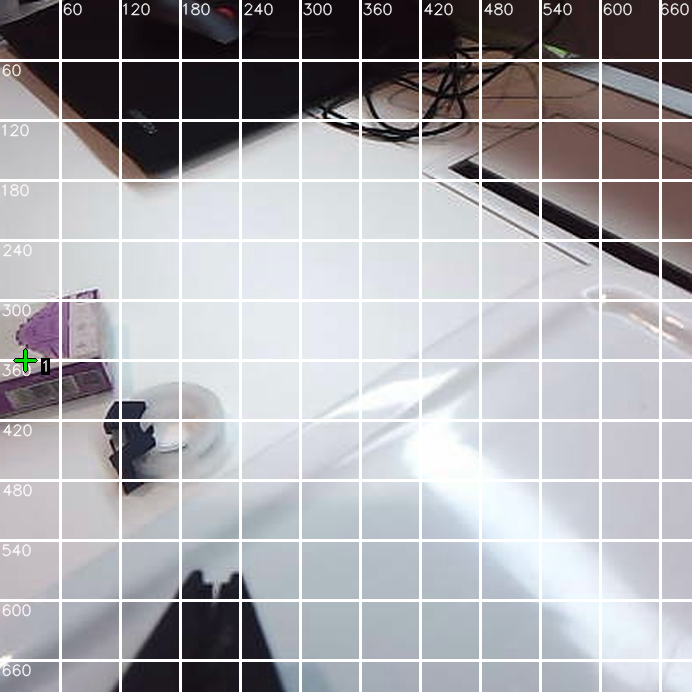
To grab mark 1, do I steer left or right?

Left.

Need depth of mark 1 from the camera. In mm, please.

364 mm.

